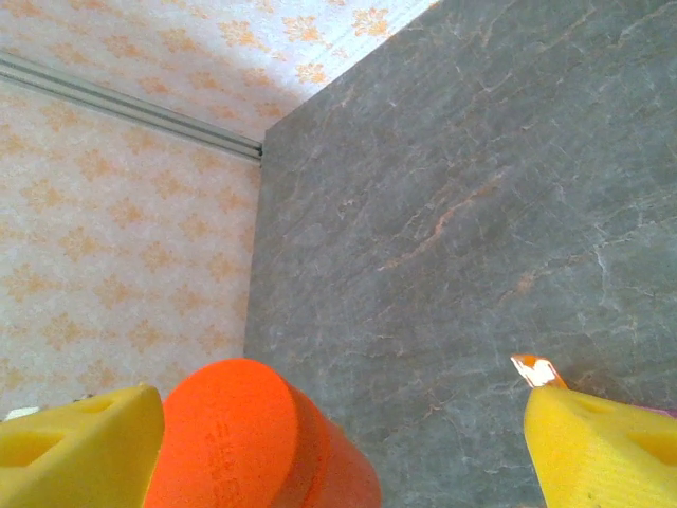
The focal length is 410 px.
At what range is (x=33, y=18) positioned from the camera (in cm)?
57.0

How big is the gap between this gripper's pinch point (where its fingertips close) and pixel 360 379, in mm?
416

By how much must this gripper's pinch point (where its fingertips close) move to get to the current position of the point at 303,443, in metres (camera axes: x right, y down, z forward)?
(-0.011, 0.016, 0.015)

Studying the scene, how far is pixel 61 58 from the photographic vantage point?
0.650 metres

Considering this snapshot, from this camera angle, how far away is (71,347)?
0.663 metres

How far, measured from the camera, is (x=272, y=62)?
0.633 metres

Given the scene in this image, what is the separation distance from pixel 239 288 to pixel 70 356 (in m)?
0.310

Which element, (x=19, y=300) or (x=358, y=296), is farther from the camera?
(x=19, y=300)

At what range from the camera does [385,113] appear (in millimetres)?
539

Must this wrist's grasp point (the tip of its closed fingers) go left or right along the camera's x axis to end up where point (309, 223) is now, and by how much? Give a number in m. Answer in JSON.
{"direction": "left", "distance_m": 0.052}

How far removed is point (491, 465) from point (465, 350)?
9.6 cm

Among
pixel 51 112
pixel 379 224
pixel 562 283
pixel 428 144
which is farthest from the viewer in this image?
pixel 51 112

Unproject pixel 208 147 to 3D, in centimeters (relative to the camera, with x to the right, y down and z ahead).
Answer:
(-27.6, -21.2, 85.0)

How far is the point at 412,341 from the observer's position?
0.438 metres

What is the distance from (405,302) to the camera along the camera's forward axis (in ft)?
1.494

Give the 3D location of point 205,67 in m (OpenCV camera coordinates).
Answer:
(-0.218, -0.291, 0.652)

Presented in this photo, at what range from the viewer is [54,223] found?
0.671m

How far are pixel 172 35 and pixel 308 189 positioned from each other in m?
0.293

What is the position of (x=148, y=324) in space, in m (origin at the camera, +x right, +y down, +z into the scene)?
(-0.348, 0.132, 0.737)

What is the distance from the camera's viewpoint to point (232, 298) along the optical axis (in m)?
0.838

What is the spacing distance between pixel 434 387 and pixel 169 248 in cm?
57.6

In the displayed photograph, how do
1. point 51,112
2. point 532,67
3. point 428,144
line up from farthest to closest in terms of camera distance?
point 51,112
point 428,144
point 532,67

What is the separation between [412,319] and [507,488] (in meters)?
0.174

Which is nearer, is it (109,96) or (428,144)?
(428,144)

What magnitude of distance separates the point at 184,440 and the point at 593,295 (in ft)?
0.982

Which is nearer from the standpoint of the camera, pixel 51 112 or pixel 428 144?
pixel 428 144

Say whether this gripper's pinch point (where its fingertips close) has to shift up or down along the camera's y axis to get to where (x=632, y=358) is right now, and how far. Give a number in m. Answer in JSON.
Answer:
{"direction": "down", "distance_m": 0.038}
